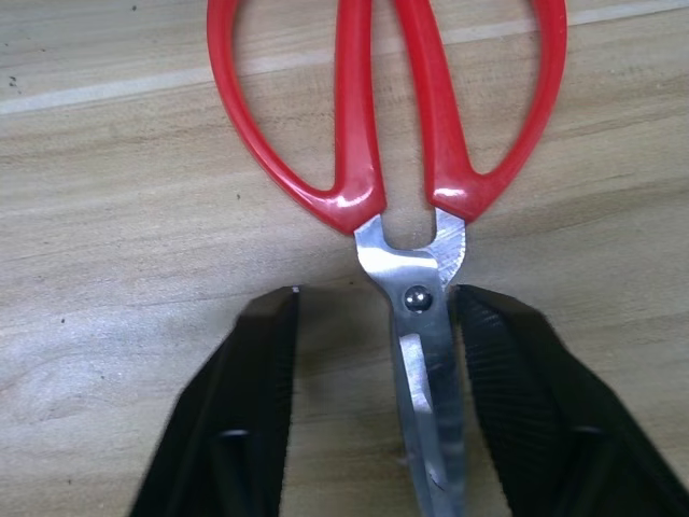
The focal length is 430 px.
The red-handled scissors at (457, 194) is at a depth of 10.5 cm.
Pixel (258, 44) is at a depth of 11.7 cm.
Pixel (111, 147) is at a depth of 11.5 cm.
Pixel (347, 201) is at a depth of 10.5 cm.
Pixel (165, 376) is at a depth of 10.8 cm.
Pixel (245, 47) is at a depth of 11.7 cm.
